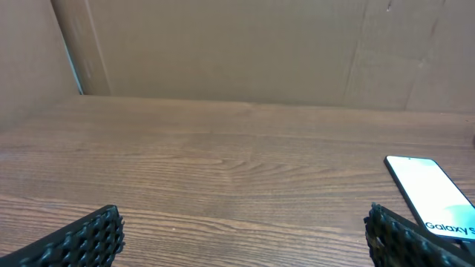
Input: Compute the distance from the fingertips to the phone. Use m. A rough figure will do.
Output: ~0.34 m
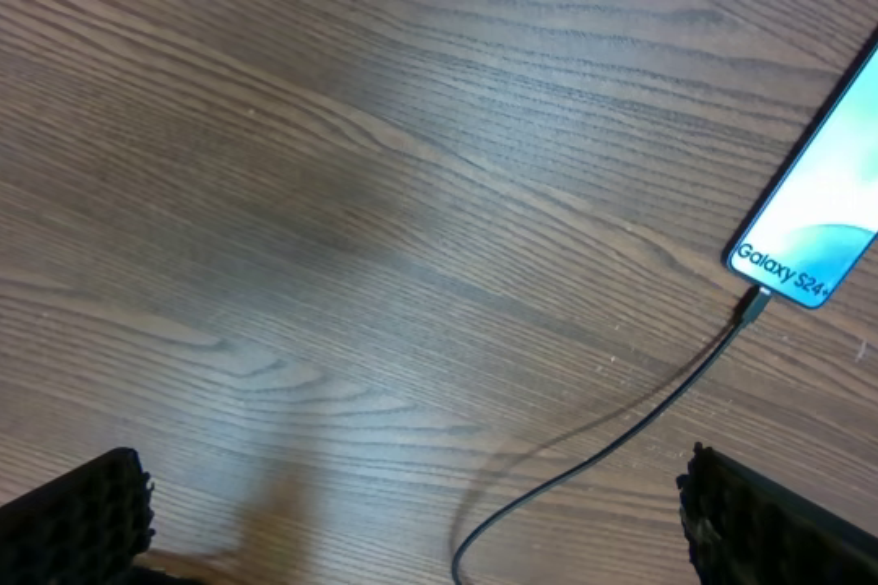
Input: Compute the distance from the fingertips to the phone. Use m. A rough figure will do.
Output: ~0.35 m
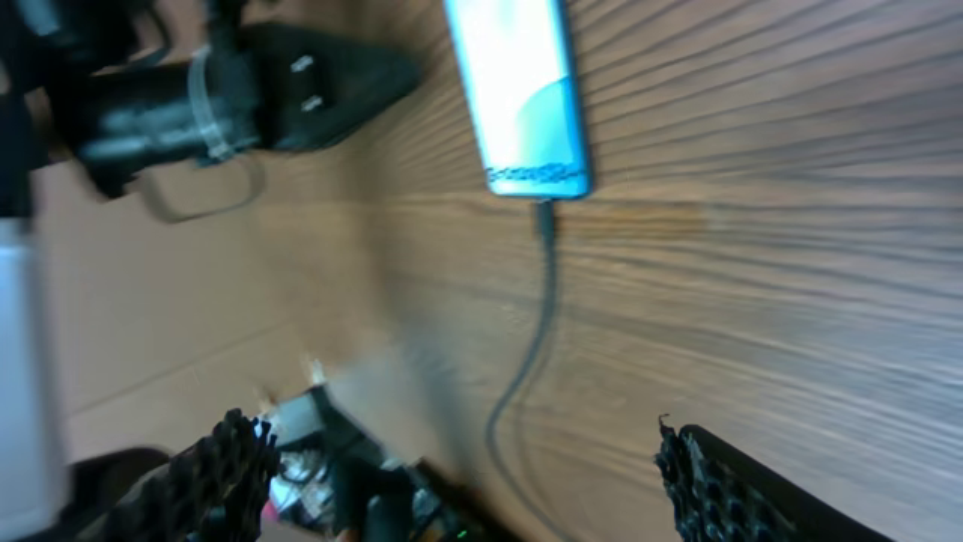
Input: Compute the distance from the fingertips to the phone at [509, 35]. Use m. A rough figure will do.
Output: ~0.20 m
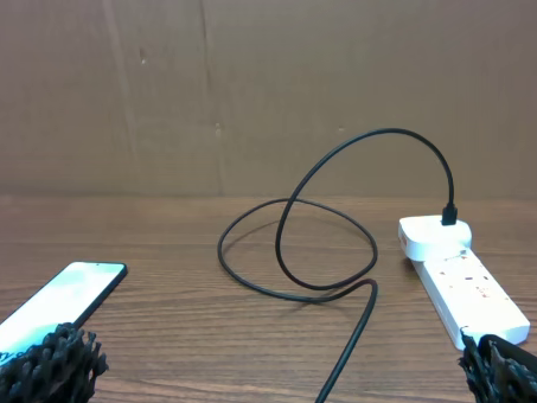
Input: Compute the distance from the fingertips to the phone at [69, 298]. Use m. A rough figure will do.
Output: ~0.38 m
